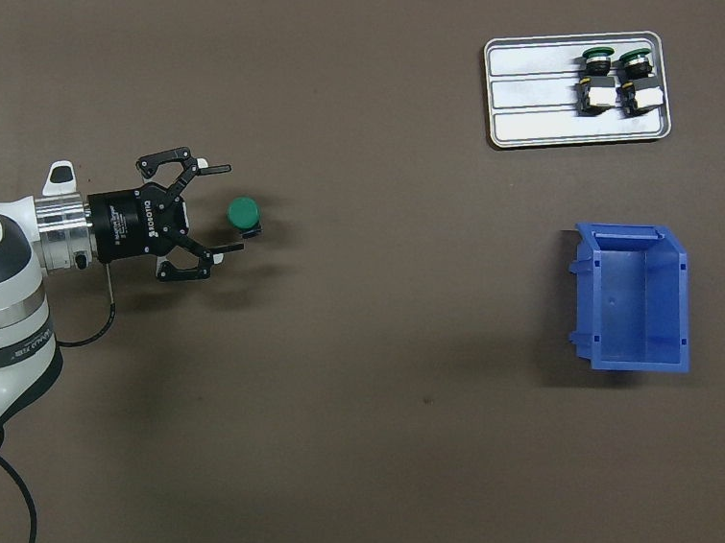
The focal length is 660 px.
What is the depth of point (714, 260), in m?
0.851
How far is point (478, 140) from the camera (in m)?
0.869
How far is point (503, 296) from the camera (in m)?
0.848
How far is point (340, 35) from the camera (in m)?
0.880
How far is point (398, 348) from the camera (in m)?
0.843
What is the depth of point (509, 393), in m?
0.841
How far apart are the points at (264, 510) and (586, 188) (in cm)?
58.3
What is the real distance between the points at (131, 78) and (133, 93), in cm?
2.1
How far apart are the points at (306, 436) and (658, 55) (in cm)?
68.7
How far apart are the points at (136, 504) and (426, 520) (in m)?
0.363
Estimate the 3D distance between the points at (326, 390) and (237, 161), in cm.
31.9
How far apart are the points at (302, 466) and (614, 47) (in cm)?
68.5
